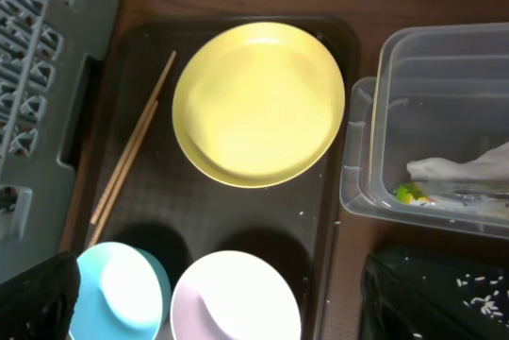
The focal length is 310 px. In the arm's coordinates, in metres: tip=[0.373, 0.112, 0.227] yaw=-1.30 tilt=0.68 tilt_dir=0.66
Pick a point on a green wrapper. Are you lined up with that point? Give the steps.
Green wrapper: at (412, 193)
Spot straight below the gripper: (284, 244)
Offset right in the picture ≈ 0.109 m
Offset up in the picture ≈ 0.044 m
Picture right, in the arm's axes = (cos(yaw), sin(yaw)) = (cos(-1.30), sin(-1.30)) = (0.267, -0.964)
Picture up, in the arm's axes = (-sin(yaw), cos(yaw)) = (0.964, 0.267)
Move = offset right × picture right + offset up × picture up = 0.109 × (0.267, -0.964) + 0.044 × (0.964, 0.267) = (0.072, -0.093) m
Target = tip + move = (0.373, 0.112) + (0.072, -0.093) = (0.445, 0.019) m
Distance to move = √(0.072² + (-0.093)²) = 0.118 m
Lined up (within 0.02 m)? 0.118 ≥ 0.02, so no
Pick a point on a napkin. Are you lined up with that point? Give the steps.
Napkin: at (473, 170)
Spot straight below the gripper: (284, 244)
Offset right in the picture ≈ 0.161 m
Offset up in the picture ≈ 0.064 m
Picture right, in the arm's axes = (cos(yaw), sin(yaw)) = (cos(-1.30), sin(-1.30)) = (0.267, -0.964)
Picture up, in the arm's axes = (-sin(yaw), cos(yaw)) = (0.964, 0.267)
Move = offset right × picture right + offset up × picture up = 0.161 × (0.267, -0.964) + 0.064 × (0.964, 0.267) = (0.105, -0.138) m
Target = tip + move = (0.373, 0.112) + (0.105, -0.138) = (0.478, -0.026) m
Distance to move = √(0.105² + (-0.138)²) = 0.173 m
Lined up (within 0.02 m)? 0.173 ≥ 0.02, so no
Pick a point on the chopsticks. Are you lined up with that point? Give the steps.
Chopsticks: at (133, 150)
Spot straight below the gripper: (284, 244)
Offset right in the picture ≈ -0.180 m
Offset up in the picture ≈ 0.110 m
Picture right, in the arm's axes = (cos(yaw), sin(yaw)) = (cos(-1.30), sin(-1.30)) = (0.267, -0.964)
Picture up, in the arm's axes = (-sin(yaw), cos(yaw)) = (0.964, 0.267)
Move = offset right × picture right + offset up × picture up = -0.180 × (0.267, -0.964) + 0.110 × (0.964, 0.267) = (0.058, 0.203) m
Target = tip + move = (0.373, 0.112) + (0.058, 0.203) = (0.431, 0.315) m
Distance to move = √(0.058² + 0.203²) = 0.211 m
Lined up (within 0.02 m)? 0.211 ≥ 0.02, so no
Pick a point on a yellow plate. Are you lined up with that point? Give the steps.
Yellow plate: at (257, 102)
Spot straight below the gripper: (284, 244)
Offset right in the picture ≈ -0.024 m
Offset up in the picture ≈ 0.156 m
Picture right, in the arm's axes = (cos(yaw), sin(yaw)) = (cos(-1.30), sin(-1.30)) = (0.267, -0.964)
Picture up, in the arm's axes = (-sin(yaw), cos(yaw)) = (0.964, 0.267)
Move = offset right × picture right + offset up × picture up = -0.024 × (0.267, -0.964) + 0.156 × (0.964, 0.267) = (0.144, 0.065) m
Target = tip + move = (0.373, 0.112) + (0.144, 0.065) = (0.517, 0.177) m
Distance to move = √(0.144² + 0.065²) = 0.158 m
Lined up (within 0.02 m)? 0.158 ≥ 0.02, so no
